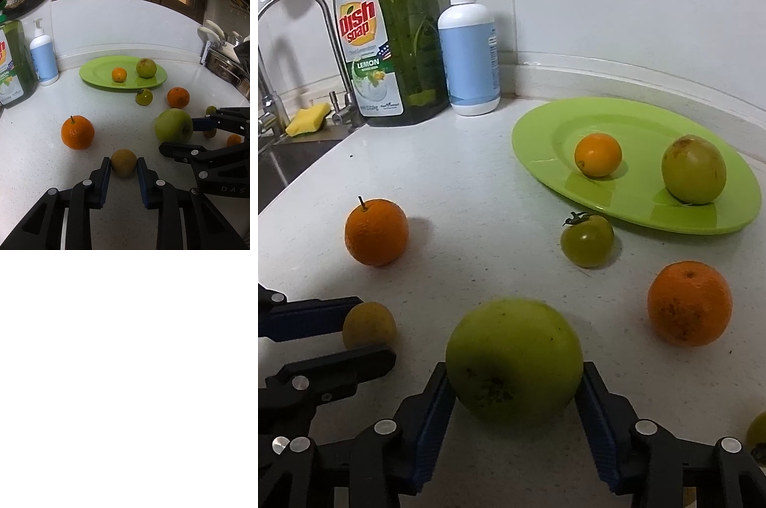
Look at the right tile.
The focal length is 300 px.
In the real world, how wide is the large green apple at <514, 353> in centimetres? 4.7
